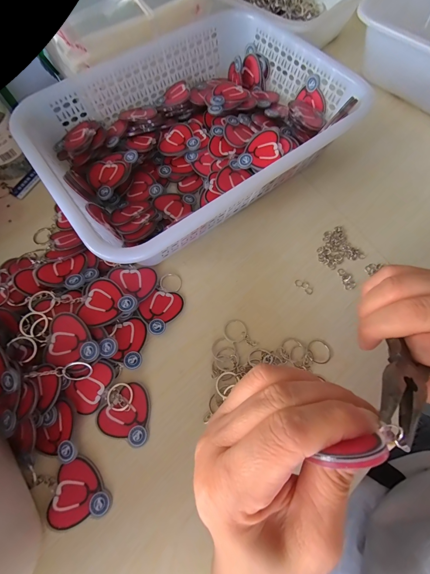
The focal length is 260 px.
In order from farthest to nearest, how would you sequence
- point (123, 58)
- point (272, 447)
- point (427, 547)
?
1. point (123, 58)
2. point (427, 547)
3. point (272, 447)

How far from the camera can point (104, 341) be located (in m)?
0.253

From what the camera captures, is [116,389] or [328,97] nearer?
[116,389]

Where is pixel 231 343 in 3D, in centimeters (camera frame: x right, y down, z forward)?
(1.8, 5.9, 27.5)

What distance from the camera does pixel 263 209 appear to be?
330 mm

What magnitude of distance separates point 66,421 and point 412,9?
80.2cm

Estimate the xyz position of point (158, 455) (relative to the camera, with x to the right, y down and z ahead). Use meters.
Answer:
(-0.052, 0.154, 0.240)

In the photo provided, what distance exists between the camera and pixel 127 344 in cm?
26.6

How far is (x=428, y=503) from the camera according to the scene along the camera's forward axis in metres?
0.270

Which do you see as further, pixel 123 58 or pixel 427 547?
pixel 123 58

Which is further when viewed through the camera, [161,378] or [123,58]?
[123,58]

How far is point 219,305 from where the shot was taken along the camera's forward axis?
292mm

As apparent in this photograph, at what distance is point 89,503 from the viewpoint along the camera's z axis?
0.224 meters

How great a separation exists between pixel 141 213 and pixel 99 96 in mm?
177

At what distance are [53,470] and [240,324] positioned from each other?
21.9cm

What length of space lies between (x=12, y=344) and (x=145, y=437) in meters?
0.153

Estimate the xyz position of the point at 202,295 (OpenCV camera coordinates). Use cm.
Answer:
(-1.4, 1.0, 29.7)

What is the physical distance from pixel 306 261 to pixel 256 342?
0.116m

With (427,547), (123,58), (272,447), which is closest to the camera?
(272,447)

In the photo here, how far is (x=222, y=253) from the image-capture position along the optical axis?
1.031 ft

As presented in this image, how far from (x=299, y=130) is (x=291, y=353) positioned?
10.74 inches

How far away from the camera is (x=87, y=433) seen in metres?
0.242

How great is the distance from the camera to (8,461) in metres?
0.218
